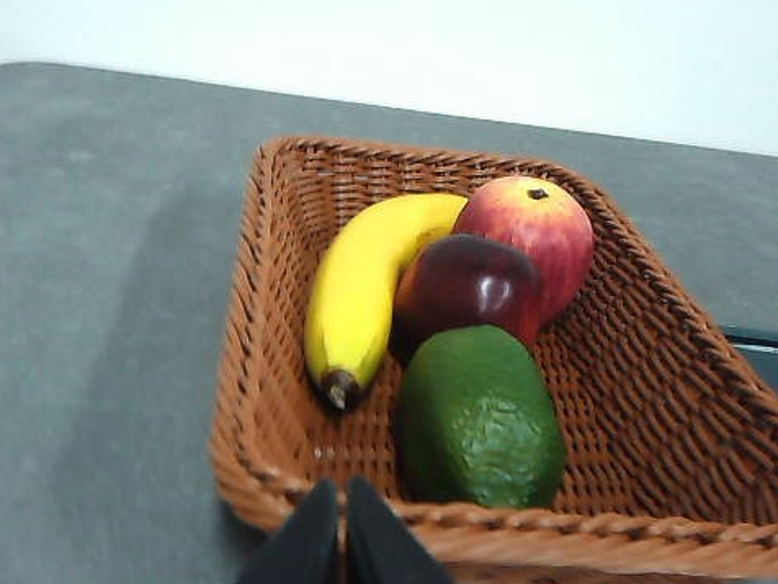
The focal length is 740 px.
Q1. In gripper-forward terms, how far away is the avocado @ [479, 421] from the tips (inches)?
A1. 4.4 inches

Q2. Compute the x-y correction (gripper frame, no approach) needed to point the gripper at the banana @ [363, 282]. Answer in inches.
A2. 0.3 inches right, then 1.1 inches down

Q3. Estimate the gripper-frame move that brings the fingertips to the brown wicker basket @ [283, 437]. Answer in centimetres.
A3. 2.2 centimetres left, then 5.9 centimetres down, then 12.5 centimetres forward

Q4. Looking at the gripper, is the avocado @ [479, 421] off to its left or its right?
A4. Right

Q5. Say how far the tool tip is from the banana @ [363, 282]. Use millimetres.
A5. 208 millimetres

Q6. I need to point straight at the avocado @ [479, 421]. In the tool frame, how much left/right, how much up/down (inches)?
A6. 1.7 inches right, then 1.8 inches down

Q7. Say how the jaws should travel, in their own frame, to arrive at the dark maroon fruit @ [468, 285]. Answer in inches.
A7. 2.0 inches right, then 0.9 inches down, then 7.5 inches forward

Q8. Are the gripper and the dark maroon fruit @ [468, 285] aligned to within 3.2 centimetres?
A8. No

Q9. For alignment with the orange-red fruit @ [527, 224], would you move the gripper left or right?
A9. Right

